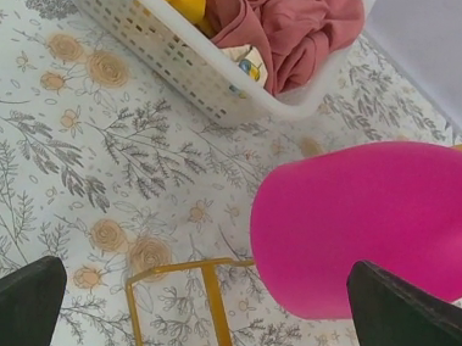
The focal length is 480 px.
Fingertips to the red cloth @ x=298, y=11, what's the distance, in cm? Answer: 35.4 cm
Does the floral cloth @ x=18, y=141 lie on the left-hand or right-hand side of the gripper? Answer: left
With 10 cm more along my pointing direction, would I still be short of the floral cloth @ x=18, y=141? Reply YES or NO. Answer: YES
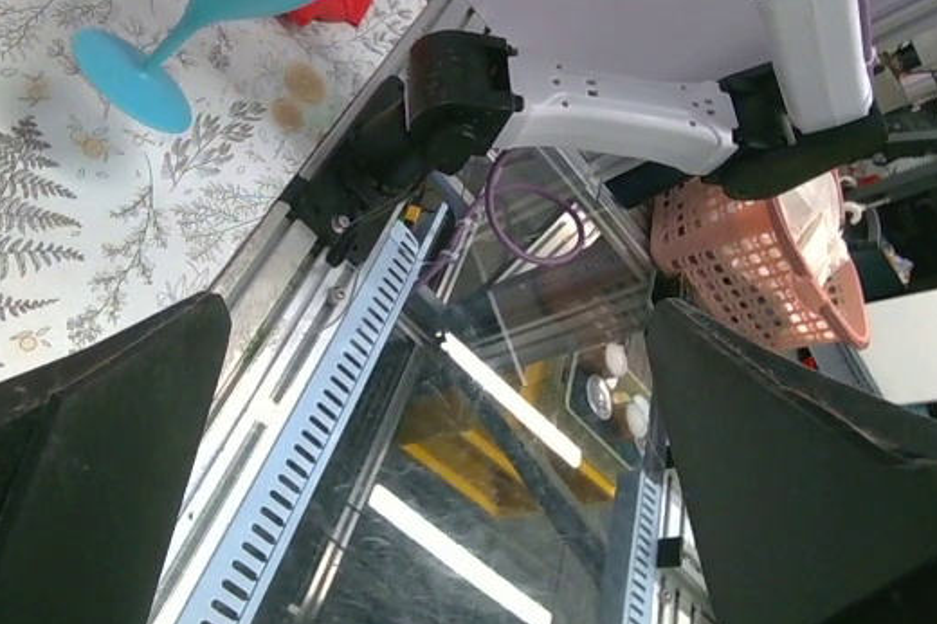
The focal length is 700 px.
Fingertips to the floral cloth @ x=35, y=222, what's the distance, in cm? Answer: 32.1 cm
